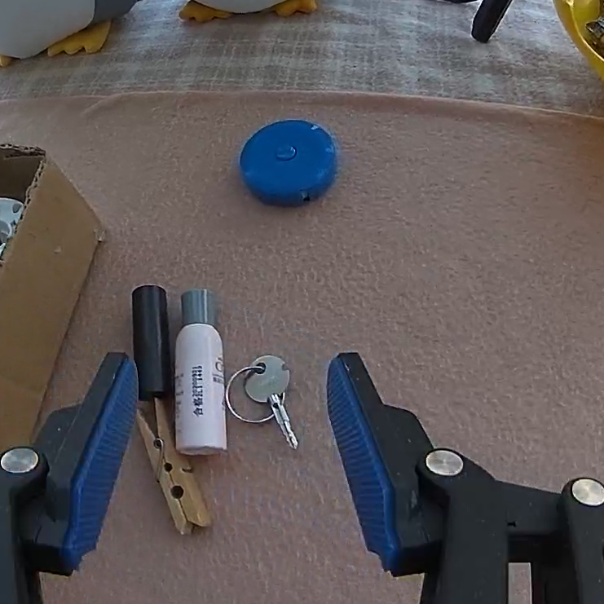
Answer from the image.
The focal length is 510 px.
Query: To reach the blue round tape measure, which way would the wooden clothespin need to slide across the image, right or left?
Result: right
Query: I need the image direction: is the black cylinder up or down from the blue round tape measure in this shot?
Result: down
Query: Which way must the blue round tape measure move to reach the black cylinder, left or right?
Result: left
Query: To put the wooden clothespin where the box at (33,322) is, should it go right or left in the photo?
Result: left
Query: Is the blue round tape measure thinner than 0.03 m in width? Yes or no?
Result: no
